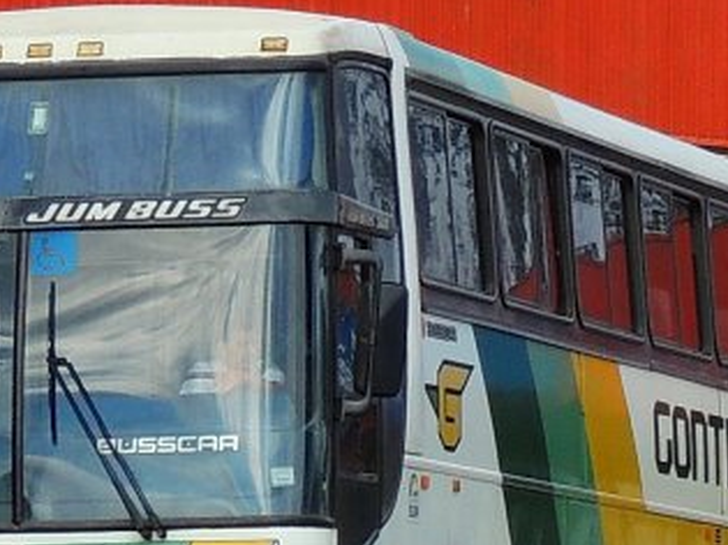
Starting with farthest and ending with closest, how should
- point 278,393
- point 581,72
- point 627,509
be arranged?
1. point 581,72
2. point 627,509
3. point 278,393

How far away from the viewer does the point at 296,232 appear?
15.4 m

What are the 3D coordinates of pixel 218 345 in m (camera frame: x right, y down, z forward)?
(-0.56, 0.28, 15.27)

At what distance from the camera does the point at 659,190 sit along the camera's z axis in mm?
19957

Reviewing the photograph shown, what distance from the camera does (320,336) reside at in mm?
15241

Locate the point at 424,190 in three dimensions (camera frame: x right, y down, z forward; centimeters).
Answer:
(25, -34, 1641)

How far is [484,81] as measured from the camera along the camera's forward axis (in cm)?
1762

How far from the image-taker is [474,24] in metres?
32.8

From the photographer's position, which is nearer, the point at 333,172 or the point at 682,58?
the point at 333,172

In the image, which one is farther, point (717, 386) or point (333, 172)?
point (717, 386)

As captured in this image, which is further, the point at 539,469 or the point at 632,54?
the point at 632,54

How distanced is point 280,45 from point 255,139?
40 cm

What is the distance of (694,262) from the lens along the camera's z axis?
20263 mm

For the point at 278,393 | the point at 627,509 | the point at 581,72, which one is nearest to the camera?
the point at 278,393

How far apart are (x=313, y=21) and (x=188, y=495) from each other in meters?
2.04

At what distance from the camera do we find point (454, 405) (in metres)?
16.6

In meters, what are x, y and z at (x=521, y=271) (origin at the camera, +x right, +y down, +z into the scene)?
(0.70, 0.00, 17.62)

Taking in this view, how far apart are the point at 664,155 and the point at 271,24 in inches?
183

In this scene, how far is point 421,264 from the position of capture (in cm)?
1620

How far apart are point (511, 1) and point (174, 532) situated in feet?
59.9

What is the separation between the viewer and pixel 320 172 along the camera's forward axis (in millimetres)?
15540

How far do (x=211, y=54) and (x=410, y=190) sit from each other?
984mm

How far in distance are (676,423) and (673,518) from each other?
47 centimetres
